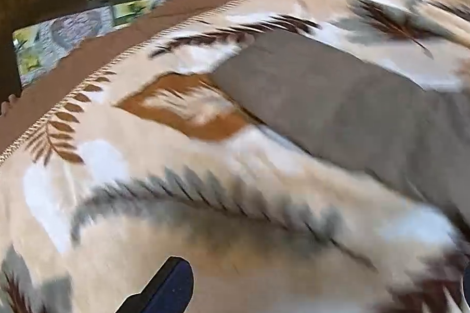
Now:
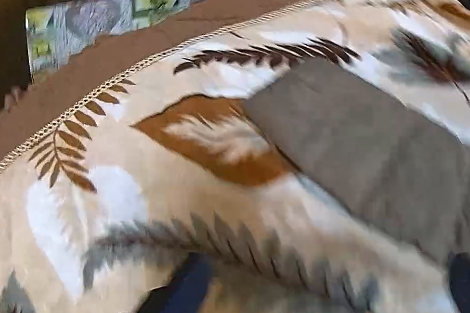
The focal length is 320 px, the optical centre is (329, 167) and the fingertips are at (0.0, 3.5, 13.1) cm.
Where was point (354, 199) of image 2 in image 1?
[311, 141]
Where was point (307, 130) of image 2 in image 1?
[267, 88]
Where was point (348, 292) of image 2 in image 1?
[310, 224]
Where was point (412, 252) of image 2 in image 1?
[369, 181]
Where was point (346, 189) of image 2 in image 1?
[304, 133]
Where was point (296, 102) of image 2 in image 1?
[257, 67]
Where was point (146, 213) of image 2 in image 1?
[126, 173]
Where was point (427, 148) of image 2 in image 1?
[382, 94]
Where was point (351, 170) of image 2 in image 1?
[309, 118]
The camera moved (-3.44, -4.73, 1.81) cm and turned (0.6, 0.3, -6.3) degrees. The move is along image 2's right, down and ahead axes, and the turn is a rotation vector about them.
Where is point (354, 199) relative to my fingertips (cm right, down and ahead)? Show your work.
In image 1: (311, 141)
Lens distortion: small
Corrected for the turn = (311, 141) rotated by (-0.6, -0.3, 6.3) degrees = (312, 142)
Parallax in y = 142 − 199 = -57 px
Pixels from centre = 142 − 167 = -25 px
Depth = (focal length × move down − pixels from centre × move ahead) ÷ parallax = (320 × (-4.73) − (-25) × 1.81) ÷ (-57) = (-1513.6 − (-45.25)) ÷ (-57) = -1468.35 ÷ (-57) = 25.8 cm
Right of the camera = (x − centre x) × depth ÷ focal length = (354 − 329) × 25.8 ÷ 320 = 2.0 cm
Down from the camera = (y − centre y) × depth ÷ focal length = (199 − 167) × 25.8 ÷ 320 = 2.6 cm
From the fingertips = (right, down, depth) − fingertips = (2.0, 2.6, 25.8) − (0.0, 3.5, 13.1) = (2.0, -0.9, 12.7) cm
If I closed now, would that point be between the fingertips? no
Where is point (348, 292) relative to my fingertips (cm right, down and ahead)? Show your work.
In image 1: (310, 224)
Lens distortion: too large to triangulate
Depth by eye ≈ 22.3 cm
Right of the camera ≈ 1.4 cm
Down from the camera ≈ 9.2 cm
From the fingertips = (right, down, depth) − fingertips = (1.4, 9.2, 22.3) − (0.0, 3.5, 13.1) = (1.4, 5.7, 9.2) cm
If I closed now, would that point be between the fingertips? no
